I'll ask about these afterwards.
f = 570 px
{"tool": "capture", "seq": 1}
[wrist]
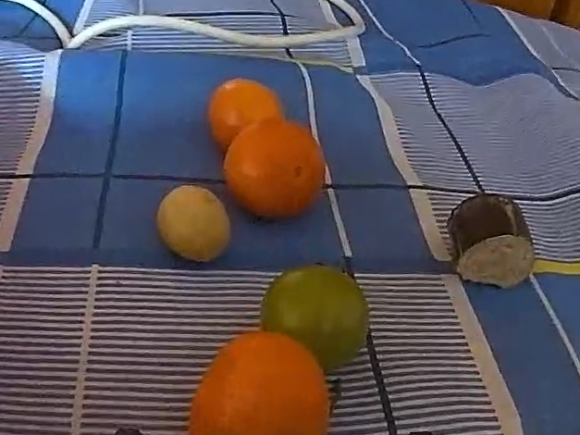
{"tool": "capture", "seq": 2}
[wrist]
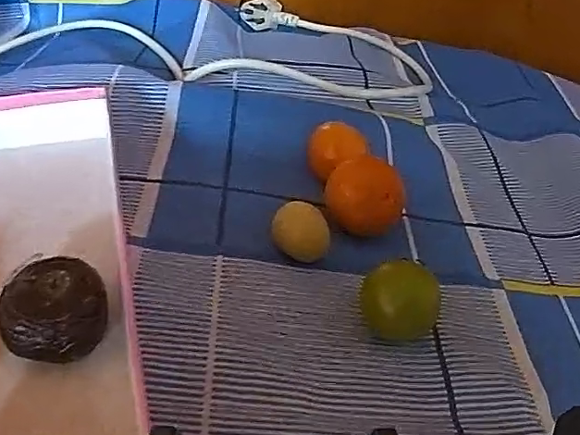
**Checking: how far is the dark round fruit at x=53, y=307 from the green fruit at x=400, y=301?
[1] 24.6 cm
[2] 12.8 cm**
[2]

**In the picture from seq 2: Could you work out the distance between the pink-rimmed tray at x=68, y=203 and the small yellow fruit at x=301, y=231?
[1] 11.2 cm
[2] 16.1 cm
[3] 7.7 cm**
[1]

